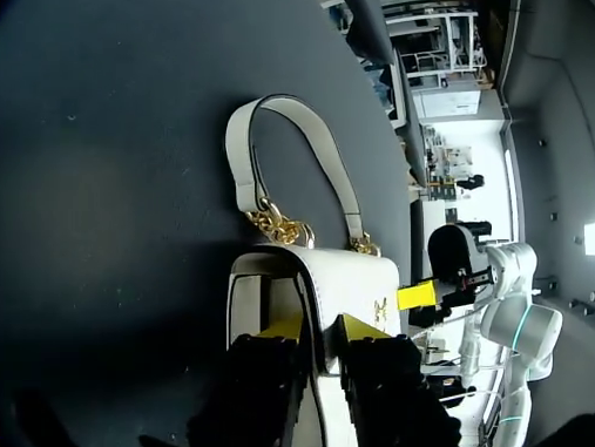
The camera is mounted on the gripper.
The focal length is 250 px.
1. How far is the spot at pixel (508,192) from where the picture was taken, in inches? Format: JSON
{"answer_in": 163.7}
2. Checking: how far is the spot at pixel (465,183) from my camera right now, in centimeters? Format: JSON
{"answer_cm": 440.9}
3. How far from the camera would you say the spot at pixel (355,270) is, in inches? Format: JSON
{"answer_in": 5.6}
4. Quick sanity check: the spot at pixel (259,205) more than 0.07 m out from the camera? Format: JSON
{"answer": true}
